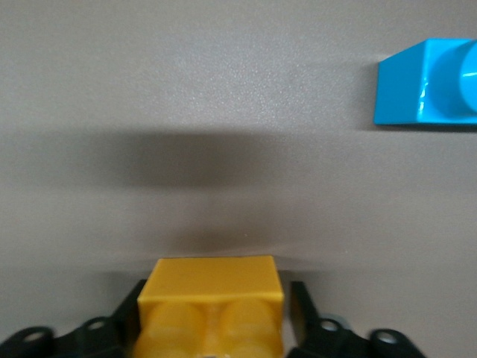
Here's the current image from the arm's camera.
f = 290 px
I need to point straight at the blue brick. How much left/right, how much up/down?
Right: 80mm, up: 104mm.
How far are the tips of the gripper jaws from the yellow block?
45mm.
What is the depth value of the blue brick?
106mm.
